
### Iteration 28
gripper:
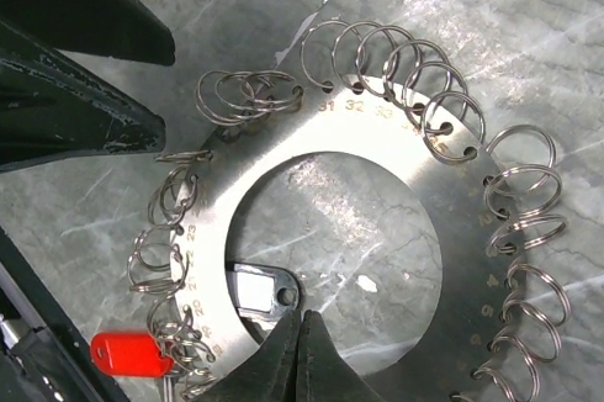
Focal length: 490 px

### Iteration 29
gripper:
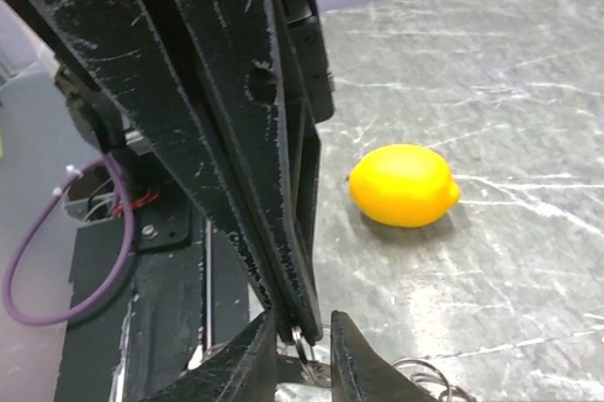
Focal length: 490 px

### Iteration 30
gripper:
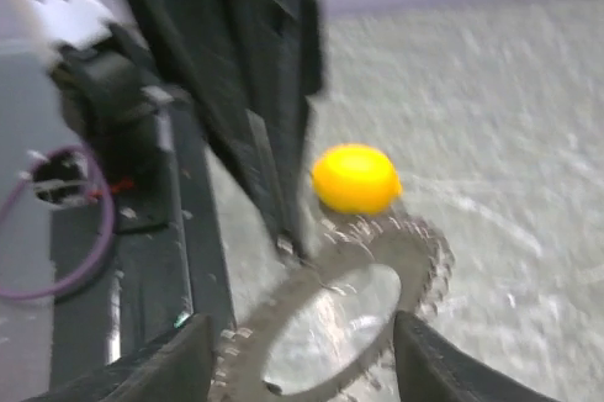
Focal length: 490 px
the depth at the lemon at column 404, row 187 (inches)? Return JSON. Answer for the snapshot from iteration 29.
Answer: {"estimate_in": 14.8}
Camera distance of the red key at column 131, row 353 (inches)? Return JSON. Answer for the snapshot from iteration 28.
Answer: {"estimate_in": 8.6}
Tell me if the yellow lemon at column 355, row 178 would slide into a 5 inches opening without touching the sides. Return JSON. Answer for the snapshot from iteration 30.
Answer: {"estimate": true}
